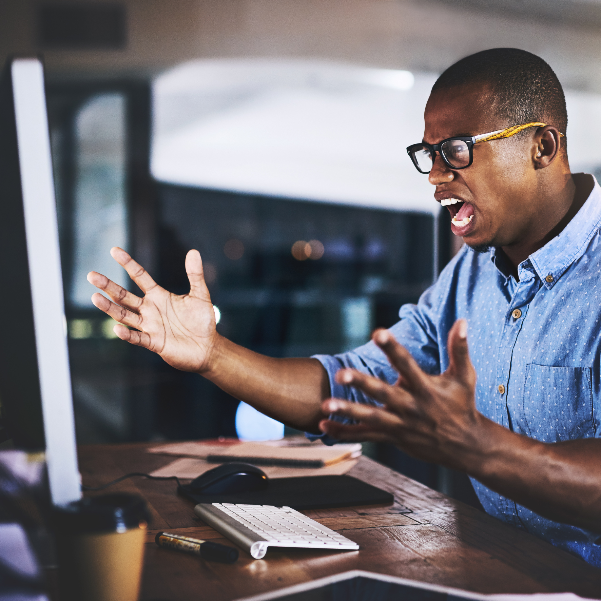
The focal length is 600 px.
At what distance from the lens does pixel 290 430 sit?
4.20 meters

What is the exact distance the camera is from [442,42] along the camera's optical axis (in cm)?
416

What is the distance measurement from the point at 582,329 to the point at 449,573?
0.61 meters

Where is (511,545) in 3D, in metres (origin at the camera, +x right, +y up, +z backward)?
(0.33, -0.39, -0.95)

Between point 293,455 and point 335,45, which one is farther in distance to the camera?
point 335,45

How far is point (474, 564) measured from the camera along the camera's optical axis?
0.86 m

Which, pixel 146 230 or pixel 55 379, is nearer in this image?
pixel 55 379

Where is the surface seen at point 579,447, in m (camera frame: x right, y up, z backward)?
(0.42, -0.22, -0.90)

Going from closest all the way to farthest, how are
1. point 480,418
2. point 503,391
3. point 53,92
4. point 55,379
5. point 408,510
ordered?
point 55,379 → point 480,418 → point 408,510 → point 503,391 → point 53,92

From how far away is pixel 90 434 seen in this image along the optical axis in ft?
12.3

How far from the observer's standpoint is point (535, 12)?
166 inches

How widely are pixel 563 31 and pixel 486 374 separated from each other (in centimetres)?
393

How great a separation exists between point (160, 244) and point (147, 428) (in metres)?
1.19

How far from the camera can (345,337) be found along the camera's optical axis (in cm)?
434

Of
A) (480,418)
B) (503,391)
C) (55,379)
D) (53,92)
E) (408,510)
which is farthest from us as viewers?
(53,92)

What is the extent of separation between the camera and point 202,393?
3967 millimetres

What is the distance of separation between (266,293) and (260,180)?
76cm

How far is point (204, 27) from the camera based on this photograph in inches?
146

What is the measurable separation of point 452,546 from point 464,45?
3979 mm

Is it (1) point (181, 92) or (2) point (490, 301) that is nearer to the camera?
(2) point (490, 301)

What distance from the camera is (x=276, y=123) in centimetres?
400

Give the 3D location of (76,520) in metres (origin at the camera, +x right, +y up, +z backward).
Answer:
(-0.24, -0.23, -0.63)

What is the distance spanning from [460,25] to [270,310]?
2.37 m
